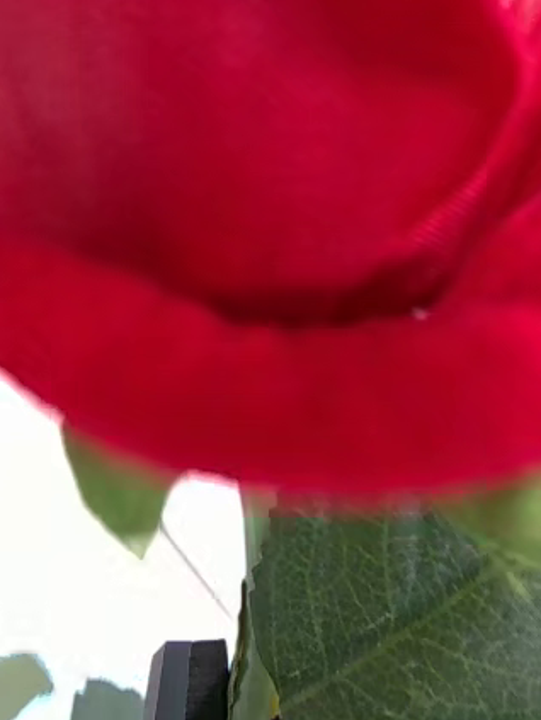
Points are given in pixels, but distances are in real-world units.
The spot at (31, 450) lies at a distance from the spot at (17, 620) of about 15.3 cm.
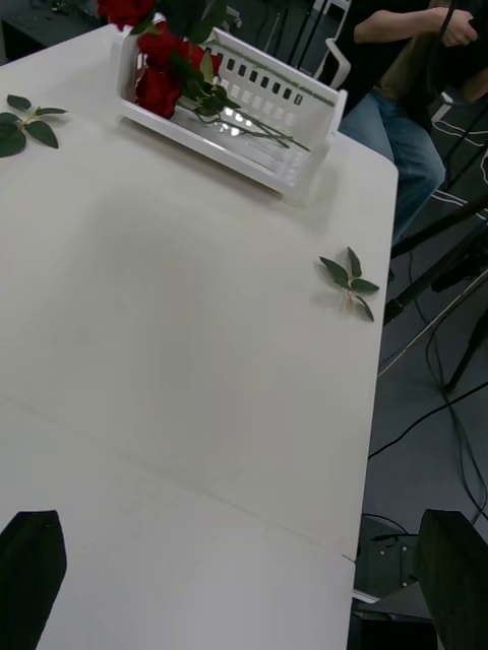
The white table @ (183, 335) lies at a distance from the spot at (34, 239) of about 21.4 cm.
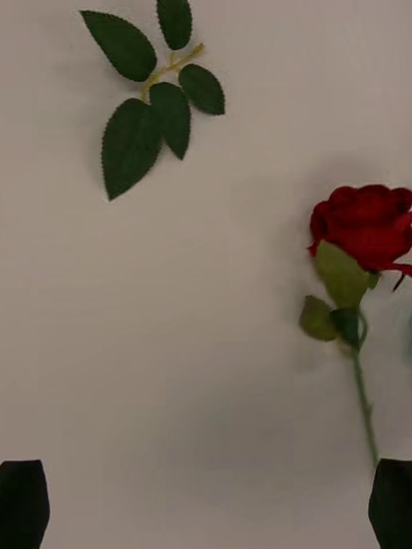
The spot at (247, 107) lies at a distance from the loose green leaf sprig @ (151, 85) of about 8.2 cm.
